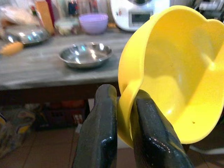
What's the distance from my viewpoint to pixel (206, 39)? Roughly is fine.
152 millimeters
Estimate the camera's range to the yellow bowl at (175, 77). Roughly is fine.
173 millimeters
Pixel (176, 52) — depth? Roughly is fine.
166 millimeters
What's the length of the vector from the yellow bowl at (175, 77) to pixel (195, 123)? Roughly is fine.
57 millimeters
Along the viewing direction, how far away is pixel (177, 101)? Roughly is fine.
170 millimeters
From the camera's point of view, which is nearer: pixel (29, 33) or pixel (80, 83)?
Pixel (80, 83)
